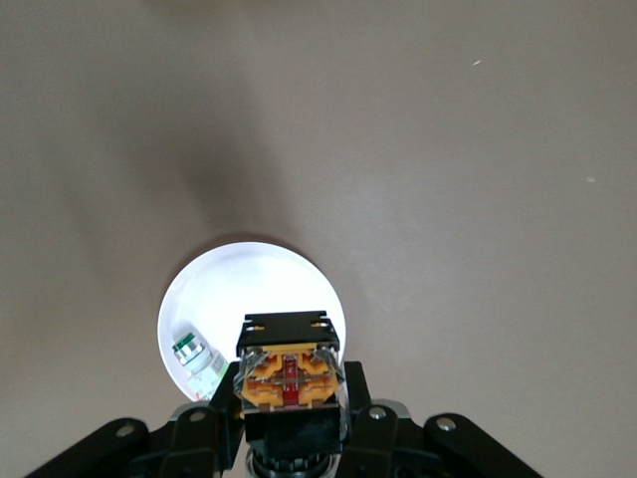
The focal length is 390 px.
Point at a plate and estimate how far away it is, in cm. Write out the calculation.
Location: (237, 279)
Edges: (159, 336), (334, 289)
Size in the image = √((334 - 159)² + (336 - 289)²) = 181 px
Actual size ≈ 17.7 cm
Depth = focal length × actual size / size in the image = 390 × 17.7 / 181 = 38.1 cm
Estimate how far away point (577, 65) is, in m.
0.37
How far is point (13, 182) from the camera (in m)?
0.37
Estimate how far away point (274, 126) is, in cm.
36.9
